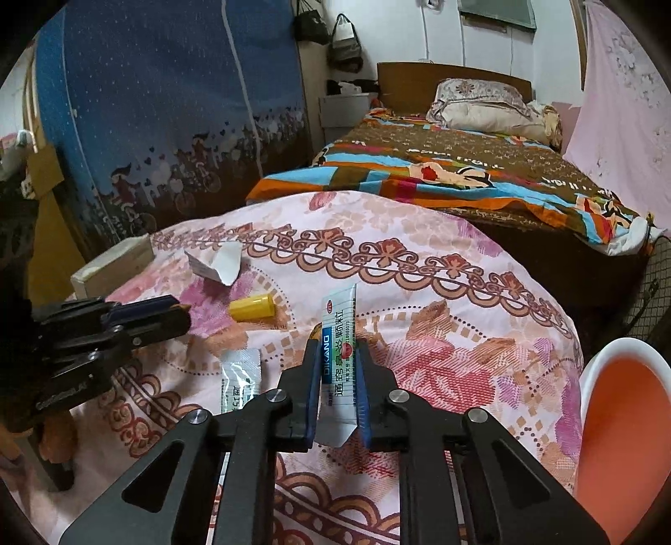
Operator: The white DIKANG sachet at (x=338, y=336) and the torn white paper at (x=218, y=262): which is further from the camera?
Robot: The torn white paper.
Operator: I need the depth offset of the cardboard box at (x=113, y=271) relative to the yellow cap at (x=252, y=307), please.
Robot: ~7 cm.
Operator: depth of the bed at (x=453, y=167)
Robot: ~72 cm.
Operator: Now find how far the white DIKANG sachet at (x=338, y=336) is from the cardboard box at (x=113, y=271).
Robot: ~31 cm.
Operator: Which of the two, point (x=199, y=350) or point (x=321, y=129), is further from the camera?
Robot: Point (x=321, y=129).
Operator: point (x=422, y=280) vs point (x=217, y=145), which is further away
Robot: Point (x=217, y=145).
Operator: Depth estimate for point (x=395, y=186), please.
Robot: ~52 cm.
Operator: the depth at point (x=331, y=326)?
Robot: ~12 cm.
